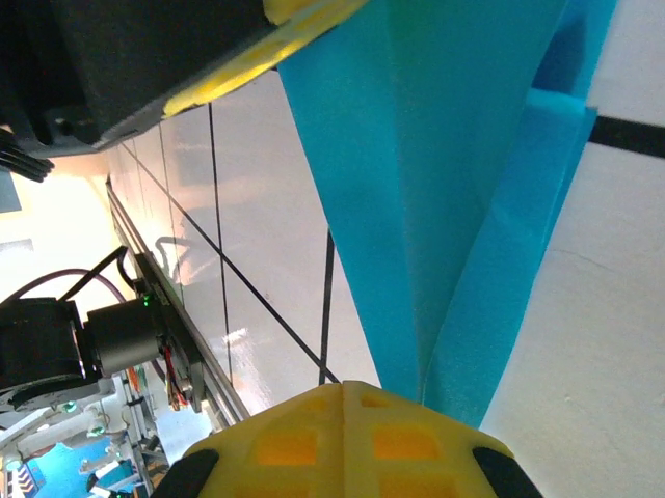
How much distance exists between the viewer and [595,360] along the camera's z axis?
68mm

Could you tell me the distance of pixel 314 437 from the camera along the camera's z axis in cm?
6.9

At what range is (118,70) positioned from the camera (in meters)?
0.061

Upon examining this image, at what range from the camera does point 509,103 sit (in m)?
0.069

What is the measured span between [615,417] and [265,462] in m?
0.058

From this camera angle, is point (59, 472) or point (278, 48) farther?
point (59, 472)

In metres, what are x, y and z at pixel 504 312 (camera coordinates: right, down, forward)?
(0.034, 0.012, 0.081)

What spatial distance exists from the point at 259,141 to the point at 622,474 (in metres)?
0.138

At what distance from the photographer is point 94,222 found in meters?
0.628

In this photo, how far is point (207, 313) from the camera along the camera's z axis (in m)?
0.281

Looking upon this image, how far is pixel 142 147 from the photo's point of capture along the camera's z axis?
330mm

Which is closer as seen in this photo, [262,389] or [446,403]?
[446,403]

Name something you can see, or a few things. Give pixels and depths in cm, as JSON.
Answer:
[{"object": "paper", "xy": [436, 156], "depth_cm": 8.4}]

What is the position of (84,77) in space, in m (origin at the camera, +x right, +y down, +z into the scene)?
(-0.038, -0.027, 0.062)

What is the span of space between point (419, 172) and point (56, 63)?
7.2cm

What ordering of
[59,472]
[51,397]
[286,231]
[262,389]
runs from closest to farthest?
[286,231] < [262,389] < [51,397] < [59,472]

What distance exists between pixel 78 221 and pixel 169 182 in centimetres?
43.0

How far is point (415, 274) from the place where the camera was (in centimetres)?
9.7
